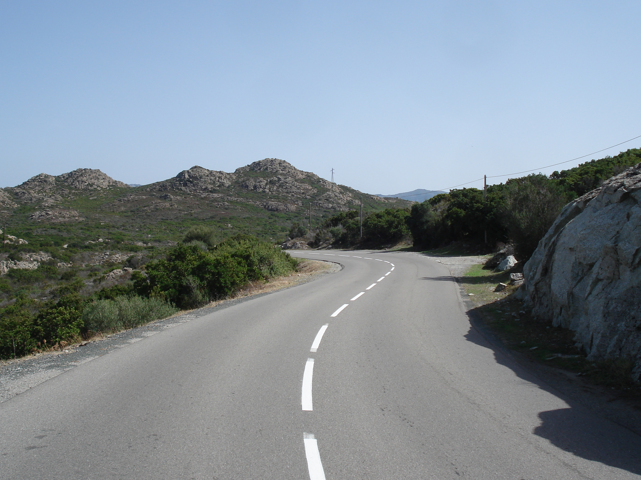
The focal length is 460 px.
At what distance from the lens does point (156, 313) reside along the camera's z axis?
13879 millimetres

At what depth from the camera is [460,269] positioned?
2595cm

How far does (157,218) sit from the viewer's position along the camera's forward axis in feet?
239

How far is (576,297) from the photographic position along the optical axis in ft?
26.8

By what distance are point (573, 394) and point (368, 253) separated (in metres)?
41.1

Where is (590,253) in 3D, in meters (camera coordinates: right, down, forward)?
(4.76, 0.24, 7.94)

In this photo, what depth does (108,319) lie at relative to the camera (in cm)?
1235

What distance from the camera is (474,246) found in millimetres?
39849

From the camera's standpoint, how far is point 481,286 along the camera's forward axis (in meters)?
17.4

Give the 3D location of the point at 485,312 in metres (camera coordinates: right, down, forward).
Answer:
(4.34, 1.90, 11.96)

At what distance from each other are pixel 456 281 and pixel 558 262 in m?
10.7

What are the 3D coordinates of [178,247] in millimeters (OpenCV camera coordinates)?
(-6247, 347, 20327)

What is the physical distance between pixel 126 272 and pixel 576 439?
31.2 metres

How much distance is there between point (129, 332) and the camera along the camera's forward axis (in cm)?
1029

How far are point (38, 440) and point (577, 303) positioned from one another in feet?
26.8

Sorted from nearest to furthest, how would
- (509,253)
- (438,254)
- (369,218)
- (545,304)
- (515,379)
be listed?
1. (515,379)
2. (545,304)
3. (509,253)
4. (438,254)
5. (369,218)

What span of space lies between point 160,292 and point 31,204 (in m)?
72.8

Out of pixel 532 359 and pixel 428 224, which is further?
pixel 428 224

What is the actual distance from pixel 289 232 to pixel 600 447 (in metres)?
69.6

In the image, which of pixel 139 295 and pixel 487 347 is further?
pixel 139 295

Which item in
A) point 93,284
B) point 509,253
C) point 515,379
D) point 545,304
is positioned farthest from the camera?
point 93,284

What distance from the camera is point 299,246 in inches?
2474

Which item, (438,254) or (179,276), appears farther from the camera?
(438,254)
